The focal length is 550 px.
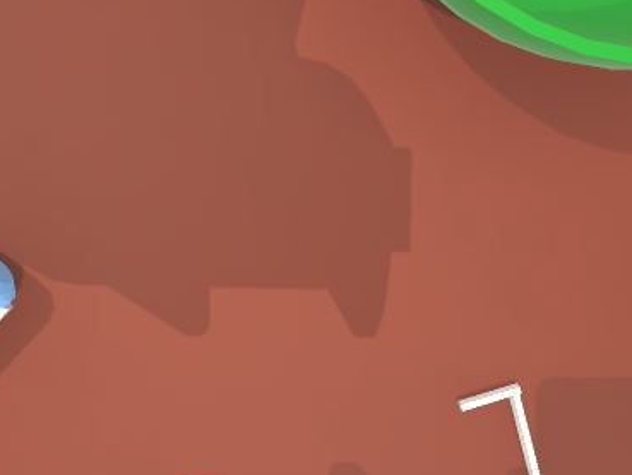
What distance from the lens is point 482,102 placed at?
0.16m

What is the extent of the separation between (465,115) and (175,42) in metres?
0.08

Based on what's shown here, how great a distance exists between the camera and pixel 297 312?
15.3 cm

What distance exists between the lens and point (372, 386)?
15.5cm

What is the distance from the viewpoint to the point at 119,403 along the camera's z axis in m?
0.15

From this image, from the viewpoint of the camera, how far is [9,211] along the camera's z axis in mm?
145

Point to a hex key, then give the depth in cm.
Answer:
(526, 448), 15.7 cm

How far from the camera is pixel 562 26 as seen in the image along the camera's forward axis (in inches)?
5.59

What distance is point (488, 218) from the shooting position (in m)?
0.16

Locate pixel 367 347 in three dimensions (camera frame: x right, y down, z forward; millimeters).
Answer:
(14, 31, 155)

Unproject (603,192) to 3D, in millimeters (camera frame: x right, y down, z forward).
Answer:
(83, -13, 160)

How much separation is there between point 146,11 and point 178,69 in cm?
1.7

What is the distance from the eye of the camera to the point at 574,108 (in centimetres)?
15.9

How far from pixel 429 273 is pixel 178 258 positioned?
0.07 m
